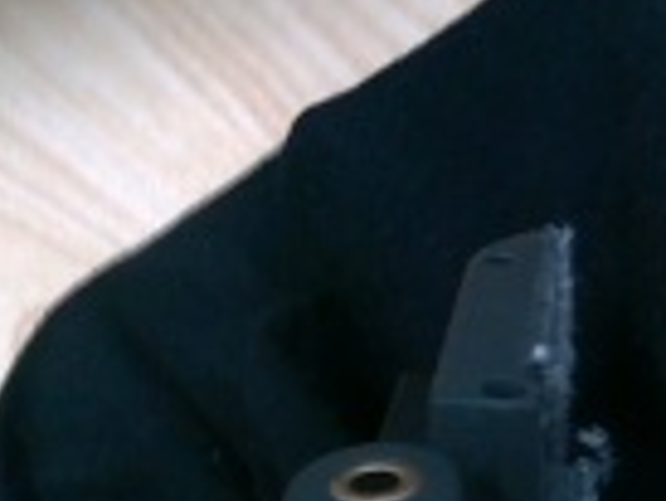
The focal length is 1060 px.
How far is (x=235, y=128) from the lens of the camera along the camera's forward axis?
0.616 feet

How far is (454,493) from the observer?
6.8 centimetres

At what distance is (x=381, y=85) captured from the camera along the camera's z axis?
0.574 ft

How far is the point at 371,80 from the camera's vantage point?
0.586 ft

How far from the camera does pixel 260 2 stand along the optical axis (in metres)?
0.20

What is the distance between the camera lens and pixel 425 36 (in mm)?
190

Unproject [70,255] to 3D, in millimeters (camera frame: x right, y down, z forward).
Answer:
(-40, 1, 180)

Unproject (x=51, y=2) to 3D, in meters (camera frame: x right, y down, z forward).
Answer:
(-0.050, -0.046, 0.216)

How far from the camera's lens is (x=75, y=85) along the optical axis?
202mm

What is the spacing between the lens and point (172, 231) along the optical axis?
0.17m

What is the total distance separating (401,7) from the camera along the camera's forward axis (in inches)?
7.70
